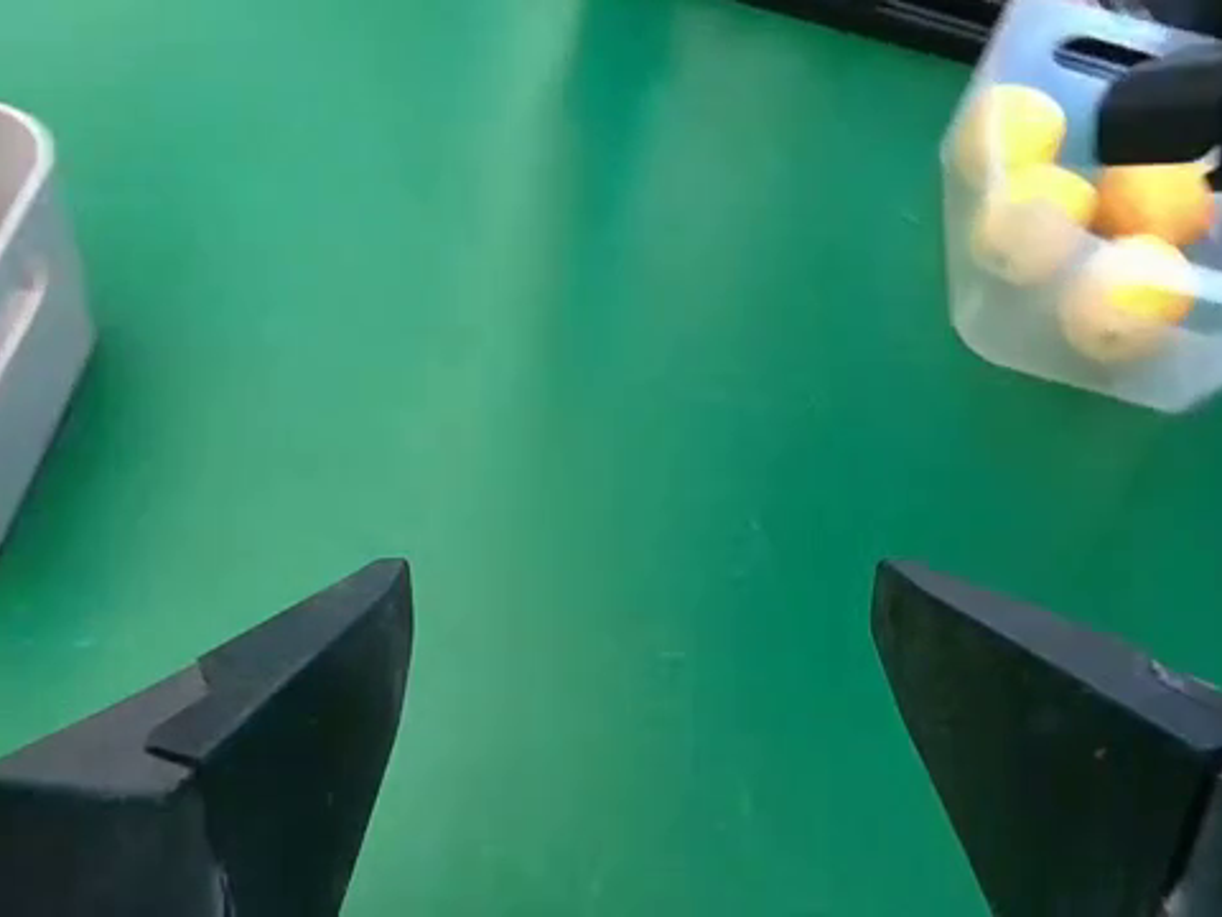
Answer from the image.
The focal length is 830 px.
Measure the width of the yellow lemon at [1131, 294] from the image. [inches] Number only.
2.2
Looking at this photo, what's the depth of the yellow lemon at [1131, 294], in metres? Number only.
0.334
